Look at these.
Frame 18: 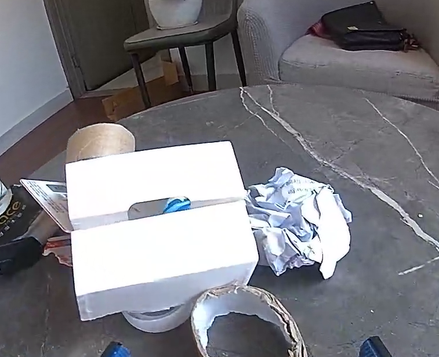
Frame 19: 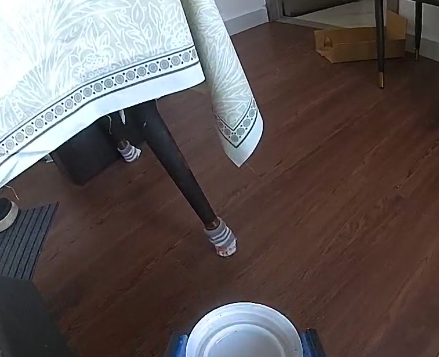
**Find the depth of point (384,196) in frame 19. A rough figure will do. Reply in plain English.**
It's roughly 82 centimetres from the lens.

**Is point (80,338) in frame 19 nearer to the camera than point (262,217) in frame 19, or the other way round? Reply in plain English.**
Point (80,338) in frame 19 is closest.

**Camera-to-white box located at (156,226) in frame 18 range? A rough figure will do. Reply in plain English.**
Around 14 centimetres.

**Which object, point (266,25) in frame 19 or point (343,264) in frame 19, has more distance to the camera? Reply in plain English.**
Point (266,25) in frame 19 is the farther one.

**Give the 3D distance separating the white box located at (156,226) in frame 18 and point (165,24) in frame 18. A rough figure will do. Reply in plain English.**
143 centimetres or so.

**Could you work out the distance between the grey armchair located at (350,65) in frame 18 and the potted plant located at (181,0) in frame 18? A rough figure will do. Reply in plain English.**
Roughly 74 centimetres.

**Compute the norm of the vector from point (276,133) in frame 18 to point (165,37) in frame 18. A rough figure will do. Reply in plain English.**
It's about 115 centimetres.

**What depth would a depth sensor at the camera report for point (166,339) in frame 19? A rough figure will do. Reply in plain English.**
It's roughly 64 centimetres from the lens.

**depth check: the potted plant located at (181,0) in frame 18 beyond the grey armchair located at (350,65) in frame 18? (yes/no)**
Yes.

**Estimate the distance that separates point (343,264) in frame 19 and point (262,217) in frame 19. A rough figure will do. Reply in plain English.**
The distance is about 23 centimetres.

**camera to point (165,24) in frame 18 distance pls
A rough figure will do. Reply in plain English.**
Close to 138 centimetres.

